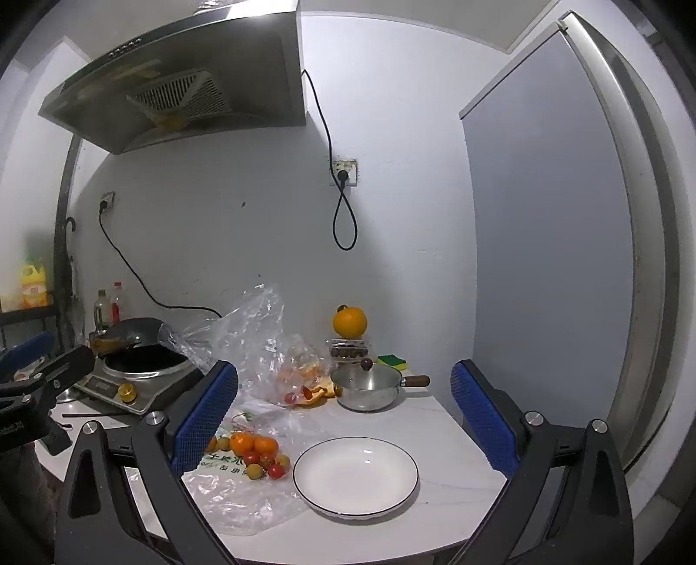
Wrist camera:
Point <462, 186> has a depth from the camera of 866 mm.
The camera depth at point <465, 246> is 872 mm.
Point <441, 169> sits 858 mm from the camera.
A string stretched from point <462, 186> to point <441, 169> would measure 99 mm.
The segment joining point <262, 327> and point <465, 246> has a length of 716 mm.
Between point <262, 327> and point <463, 275>, the object deeper in the scene is point <463, 275>.
From point <322, 391> to point <463, 275> it is 619 mm.
